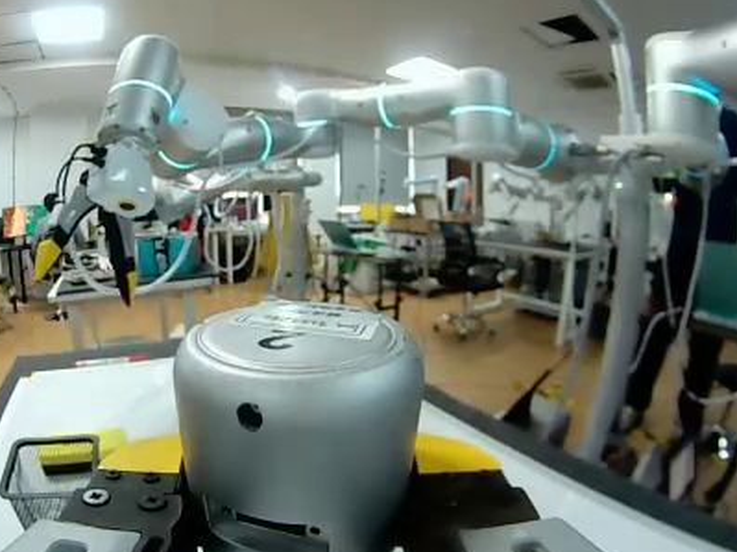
### Is pixel (241, 530) more than 2.9 centimetres from where the picture was taken? Answer yes or no.
yes

### Tell me the distance between the camera and the probe @ (298, 431). Round it. Write numbers in words.
six centimetres

### What's the z-distance of pixel (582, 372) from the camera? Round it. Write numbers in words.
two hundred thirty-six centimetres

### What's the depth to pixel (375, 224)? Round it. Write numbers in words.
five hundred fourteen centimetres

### What's the range from the camera to pixel (514, 314)? Round it. Write numbers in words.
three hundred seventy-one centimetres

### What distance separates pixel (617, 381) from the camera? Round it. Write numbers in words.
ninety-two centimetres

